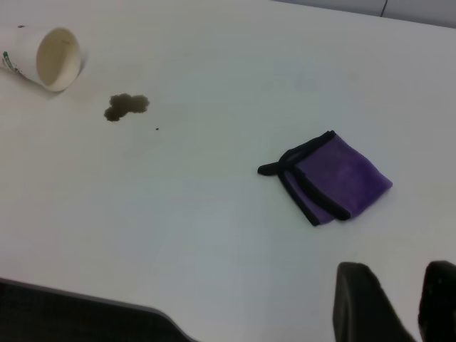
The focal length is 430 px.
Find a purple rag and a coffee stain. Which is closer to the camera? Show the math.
Purple rag: at (335, 177), depth ≈ 54.9 cm
Coffee stain: at (125, 106), depth ≈ 62.0 cm
Depths: 54.9 < 62.0
Answer: purple rag
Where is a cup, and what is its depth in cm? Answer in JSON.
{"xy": [44, 54], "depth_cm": 60.5}
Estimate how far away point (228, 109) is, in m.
0.62
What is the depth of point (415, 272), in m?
0.49
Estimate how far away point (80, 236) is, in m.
0.51
